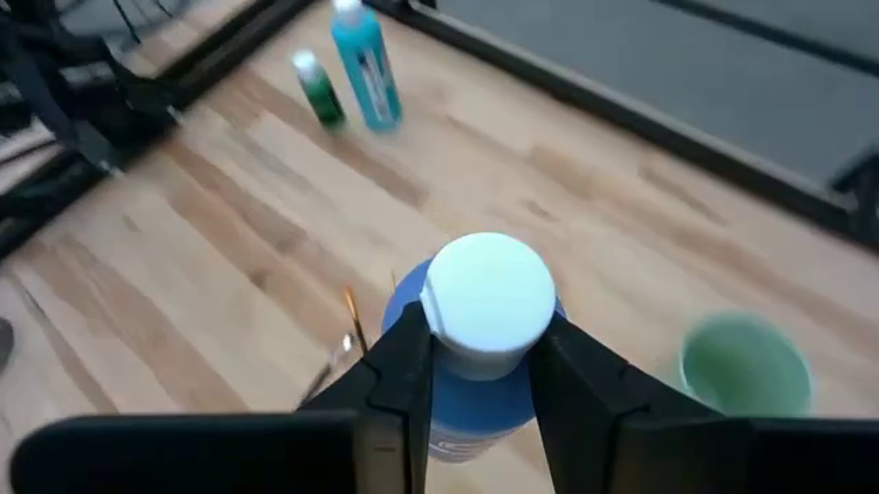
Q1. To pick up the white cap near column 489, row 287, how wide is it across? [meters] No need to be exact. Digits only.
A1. 0.03

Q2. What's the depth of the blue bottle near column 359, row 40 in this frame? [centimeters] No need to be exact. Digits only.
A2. 45

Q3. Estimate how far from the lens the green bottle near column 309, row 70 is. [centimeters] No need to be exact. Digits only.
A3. 49

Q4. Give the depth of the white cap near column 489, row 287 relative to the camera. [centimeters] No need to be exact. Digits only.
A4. 9

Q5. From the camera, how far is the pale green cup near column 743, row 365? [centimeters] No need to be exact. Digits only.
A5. 34

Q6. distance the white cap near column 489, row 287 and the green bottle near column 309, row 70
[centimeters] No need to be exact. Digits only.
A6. 48

